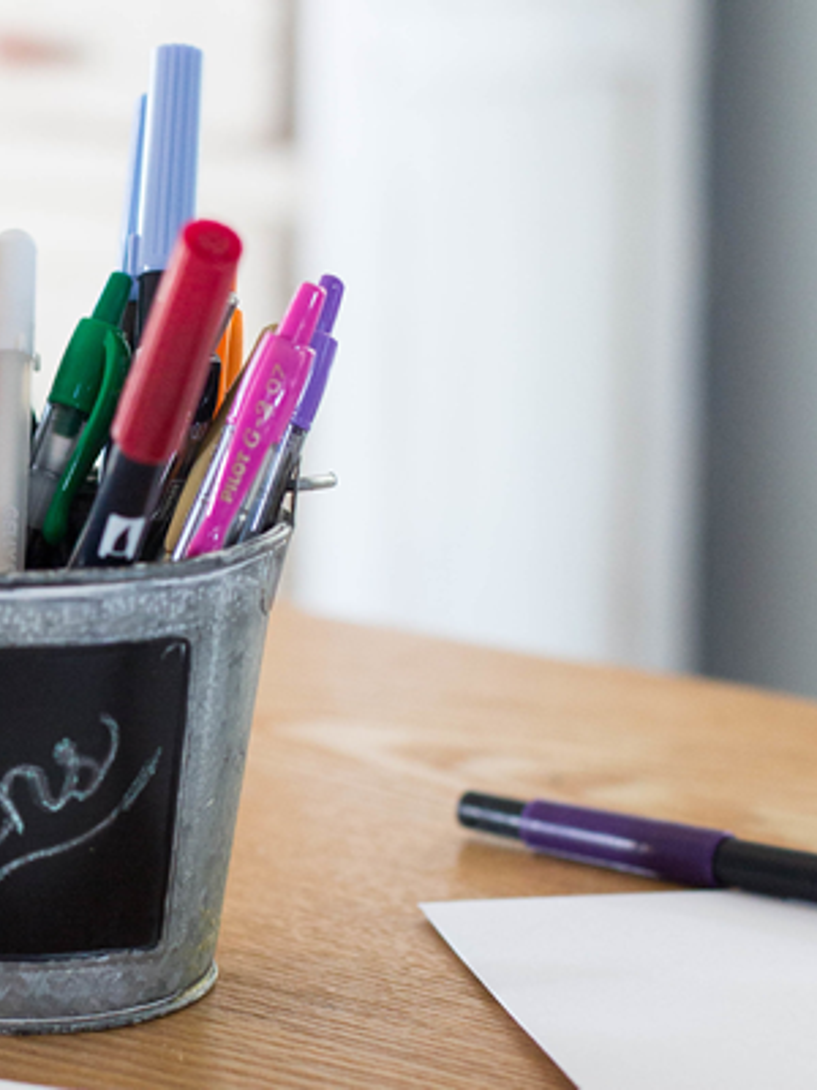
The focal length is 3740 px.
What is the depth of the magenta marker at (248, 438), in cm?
71.0
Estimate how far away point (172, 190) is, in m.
0.73
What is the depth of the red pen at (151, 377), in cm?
68.5
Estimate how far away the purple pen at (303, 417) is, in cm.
73.3
